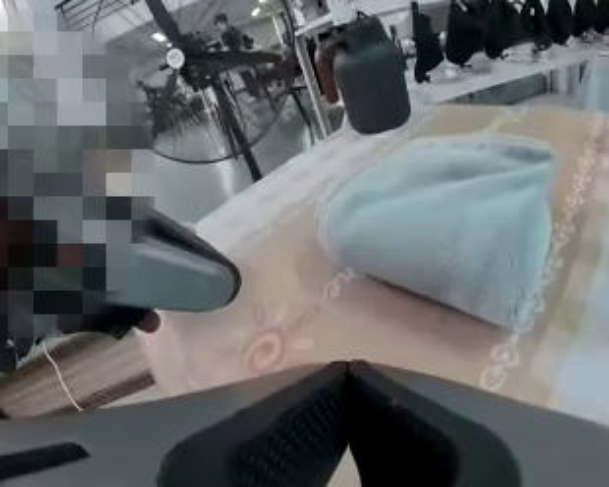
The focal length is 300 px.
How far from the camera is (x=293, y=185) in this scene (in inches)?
19.65

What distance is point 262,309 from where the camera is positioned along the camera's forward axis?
0.299 metres

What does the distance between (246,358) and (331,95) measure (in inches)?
18.06

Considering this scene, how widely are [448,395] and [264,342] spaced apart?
0.209m

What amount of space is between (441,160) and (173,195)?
2.296 metres

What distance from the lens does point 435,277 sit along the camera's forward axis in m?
0.205

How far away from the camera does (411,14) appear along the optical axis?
791 millimetres

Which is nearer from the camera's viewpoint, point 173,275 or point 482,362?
point 173,275

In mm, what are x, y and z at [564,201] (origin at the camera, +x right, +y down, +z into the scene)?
(280, -41, 245)

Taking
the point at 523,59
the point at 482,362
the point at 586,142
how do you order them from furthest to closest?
the point at 523,59 > the point at 586,142 > the point at 482,362

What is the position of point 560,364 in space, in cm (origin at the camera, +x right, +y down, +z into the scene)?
(16.7, 8.6, 14.9)

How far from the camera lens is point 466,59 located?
92.1cm

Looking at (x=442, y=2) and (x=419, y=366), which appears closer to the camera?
(x=419, y=366)

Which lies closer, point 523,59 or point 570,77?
point 523,59

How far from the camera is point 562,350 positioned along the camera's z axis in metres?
0.154

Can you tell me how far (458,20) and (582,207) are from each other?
3.257 feet

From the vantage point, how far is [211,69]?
93.4 cm

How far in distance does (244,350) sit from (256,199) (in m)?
0.298

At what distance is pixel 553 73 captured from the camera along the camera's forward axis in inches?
64.88

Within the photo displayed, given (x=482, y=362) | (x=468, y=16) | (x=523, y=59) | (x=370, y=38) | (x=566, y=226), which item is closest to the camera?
(x=482, y=362)

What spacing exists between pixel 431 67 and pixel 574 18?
41.93 inches

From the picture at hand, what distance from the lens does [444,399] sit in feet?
0.242

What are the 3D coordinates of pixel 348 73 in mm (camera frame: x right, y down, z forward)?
(76, -318, 496)
